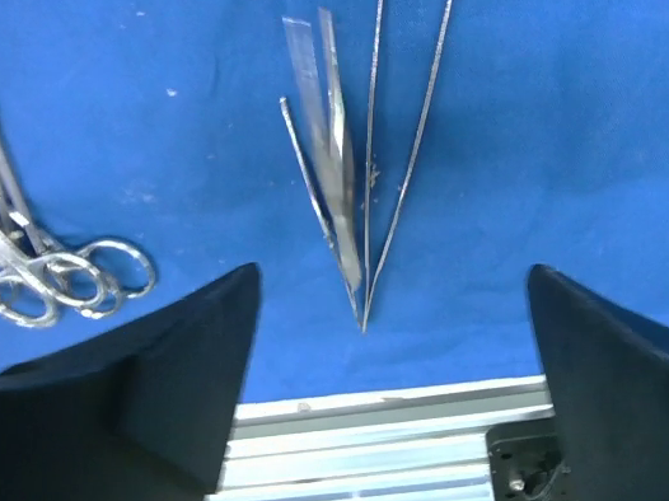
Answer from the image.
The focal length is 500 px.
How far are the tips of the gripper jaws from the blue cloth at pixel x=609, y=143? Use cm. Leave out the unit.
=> 8.8
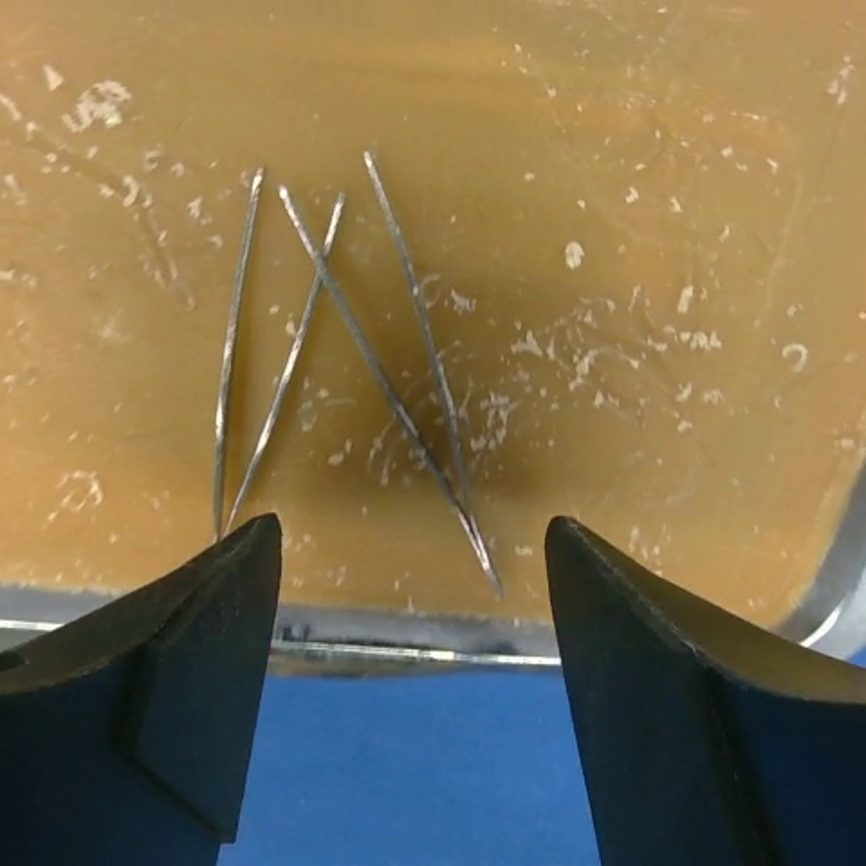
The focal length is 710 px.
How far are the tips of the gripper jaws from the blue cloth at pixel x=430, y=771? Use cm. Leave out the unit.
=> 10.0
